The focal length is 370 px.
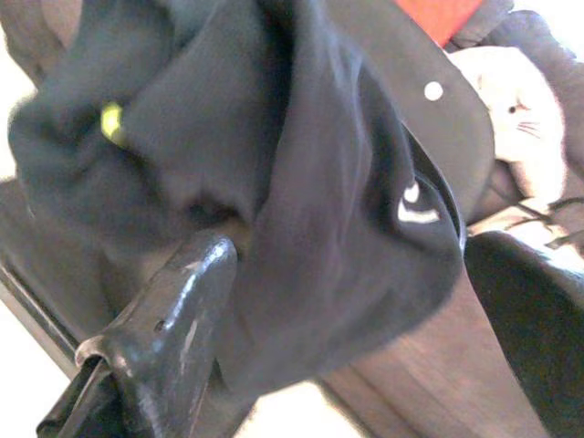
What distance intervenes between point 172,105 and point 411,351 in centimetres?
71.6

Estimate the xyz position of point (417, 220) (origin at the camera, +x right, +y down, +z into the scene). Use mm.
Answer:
(63, 3, 185)

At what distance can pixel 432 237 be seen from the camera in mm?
186

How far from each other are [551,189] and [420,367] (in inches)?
21.92

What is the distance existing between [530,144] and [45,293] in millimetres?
1002

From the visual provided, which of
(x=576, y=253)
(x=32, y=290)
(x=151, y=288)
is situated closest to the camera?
(x=151, y=288)

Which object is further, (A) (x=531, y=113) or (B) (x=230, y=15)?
(A) (x=531, y=113)

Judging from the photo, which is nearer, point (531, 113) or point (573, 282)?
point (573, 282)

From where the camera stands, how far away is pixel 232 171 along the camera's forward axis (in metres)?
0.11

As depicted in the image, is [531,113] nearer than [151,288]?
No

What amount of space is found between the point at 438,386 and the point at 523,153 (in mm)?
593

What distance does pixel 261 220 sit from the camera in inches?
4.64

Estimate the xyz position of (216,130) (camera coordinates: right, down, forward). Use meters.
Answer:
(-0.022, -0.025, 0.109)

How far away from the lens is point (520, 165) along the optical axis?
3.034ft

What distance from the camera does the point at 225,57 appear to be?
0.11m

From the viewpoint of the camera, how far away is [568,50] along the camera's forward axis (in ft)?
3.12

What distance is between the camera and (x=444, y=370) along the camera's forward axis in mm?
693

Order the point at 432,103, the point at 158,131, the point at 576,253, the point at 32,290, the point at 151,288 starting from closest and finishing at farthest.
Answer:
the point at 151,288 → the point at 158,131 → the point at 32,290 → the point at 432,103 → the point at 576,253

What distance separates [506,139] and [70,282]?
3.111 feet

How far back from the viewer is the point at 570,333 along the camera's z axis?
0.07 metres

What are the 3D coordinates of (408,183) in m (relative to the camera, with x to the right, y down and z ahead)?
(0.057, -0.015, 0.179)

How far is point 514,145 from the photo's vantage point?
2.947 ft

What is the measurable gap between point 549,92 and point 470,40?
10.26 inches
